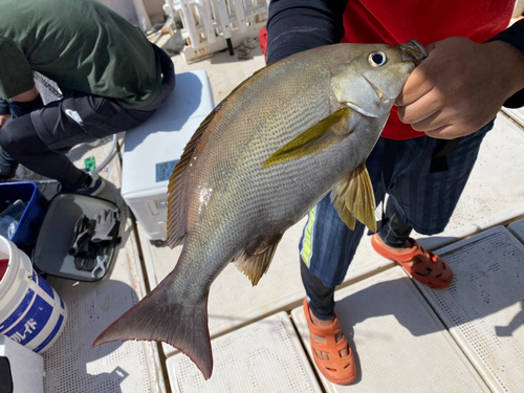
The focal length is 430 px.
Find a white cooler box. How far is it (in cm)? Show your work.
Location: (162, 151)
Edges: (137, 218), (194, 71)
Size in the image = sqrt((194 - 137)^2 + (218 - 71)^2) = 158 px
Physical size: about 47.3 cm
Depth = focal length * physical size / size in the image = 430 * 47.3 / 158 = 128.7 cm
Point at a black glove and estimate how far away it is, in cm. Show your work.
Location: (82, 236)
Edges: (75, 256), (87, 218)
Size in the image = sqrt((87 - 75)^2 + (256 - 218)^2) = 40 px
Physical size: about 12.4 cm
Depth = focal length * physical size / size in the image = 430 * 12.4 / 40 = 133.3 cm
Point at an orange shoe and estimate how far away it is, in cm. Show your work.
Location: (333, 349)
Edges: (305, 298), (347, 384)
Size in the image = sqrt((347 - 305)^2 + (384 - 298)^2) = 96 px
Physical size: about 23.3 cm
Depth = focal length * physical size / size in the image = 430 * 23.3 / 96 = 104.4 cm
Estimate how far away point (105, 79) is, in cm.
127.3
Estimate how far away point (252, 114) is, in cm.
66.1
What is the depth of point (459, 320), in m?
1.13
